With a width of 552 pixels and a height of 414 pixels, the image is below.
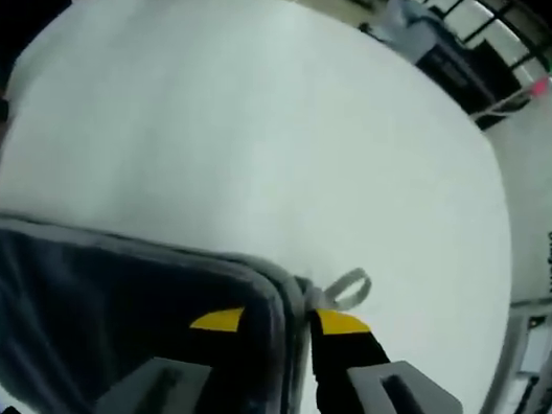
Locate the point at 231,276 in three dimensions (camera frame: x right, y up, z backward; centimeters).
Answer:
(-2.4, -3.7, -11.3)

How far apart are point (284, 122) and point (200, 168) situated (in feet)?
0.273

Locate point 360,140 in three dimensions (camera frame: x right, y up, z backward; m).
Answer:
(0.085, 0.067, -0.206)

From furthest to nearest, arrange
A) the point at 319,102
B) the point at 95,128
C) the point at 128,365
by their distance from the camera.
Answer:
the point at 319,102, the point at 95,128, the point at 128,365

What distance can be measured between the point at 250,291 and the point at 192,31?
0.887 ft

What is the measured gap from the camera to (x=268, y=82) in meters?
0.191

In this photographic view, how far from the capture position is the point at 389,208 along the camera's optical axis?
0.646 feet

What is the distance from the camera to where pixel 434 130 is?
28.0 centimetres

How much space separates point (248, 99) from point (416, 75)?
0.384 meters

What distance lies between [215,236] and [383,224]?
14.7cm

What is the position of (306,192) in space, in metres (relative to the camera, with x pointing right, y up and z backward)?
(0.024, 0.011, -0.172)

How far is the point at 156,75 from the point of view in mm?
157

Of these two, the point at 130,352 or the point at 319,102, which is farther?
the point at 319,102

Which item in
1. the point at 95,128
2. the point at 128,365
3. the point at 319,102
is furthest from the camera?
the point at 319,102

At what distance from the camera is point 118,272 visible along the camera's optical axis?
106mm

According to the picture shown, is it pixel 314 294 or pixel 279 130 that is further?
pixel 279 130

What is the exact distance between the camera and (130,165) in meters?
0.135

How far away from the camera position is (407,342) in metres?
0.169

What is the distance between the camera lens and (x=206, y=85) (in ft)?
0.556

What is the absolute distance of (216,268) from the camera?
114 mm

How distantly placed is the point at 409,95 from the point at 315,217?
28.8cm

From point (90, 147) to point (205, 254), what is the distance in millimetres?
128
